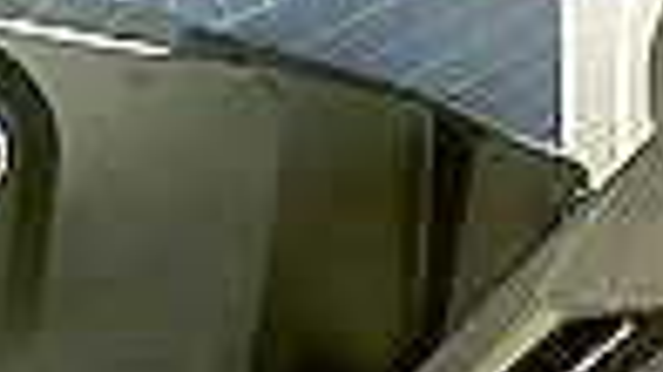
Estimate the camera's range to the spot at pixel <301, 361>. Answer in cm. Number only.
43.9
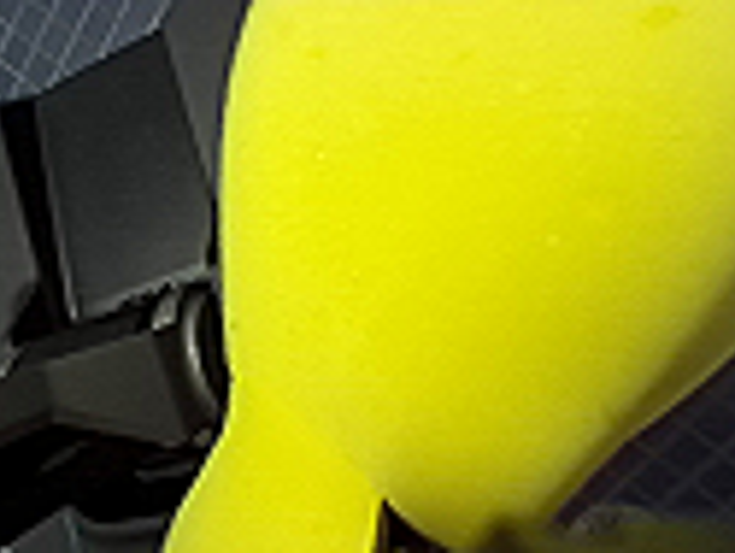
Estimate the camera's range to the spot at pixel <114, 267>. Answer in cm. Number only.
45.4
